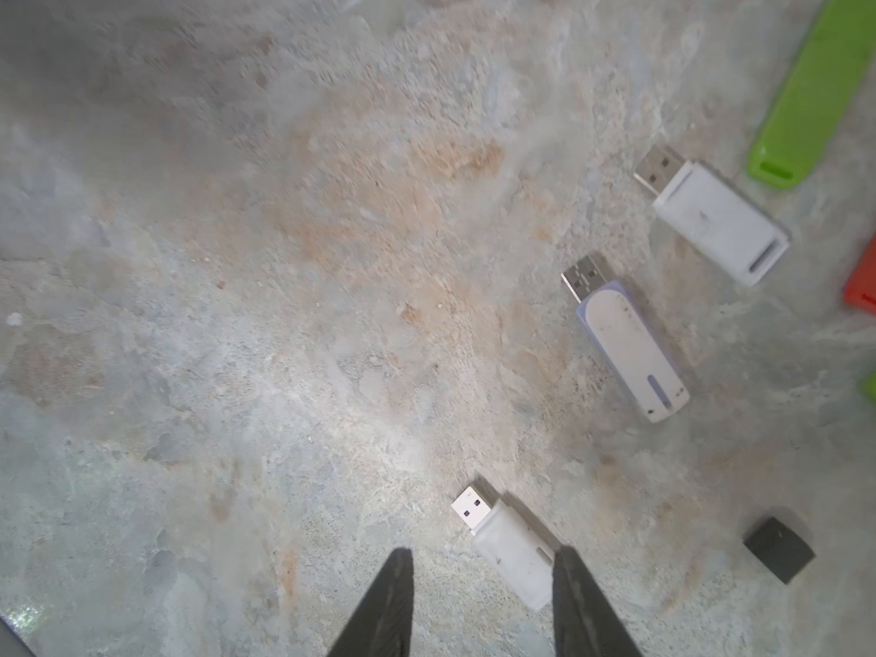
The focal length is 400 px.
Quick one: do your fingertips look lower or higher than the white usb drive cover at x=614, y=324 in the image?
lower
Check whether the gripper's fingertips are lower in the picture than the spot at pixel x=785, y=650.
no
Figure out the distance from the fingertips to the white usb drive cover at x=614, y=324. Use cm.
8.6
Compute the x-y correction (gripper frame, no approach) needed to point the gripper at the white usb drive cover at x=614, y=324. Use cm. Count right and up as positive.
[4.6, 2.9]
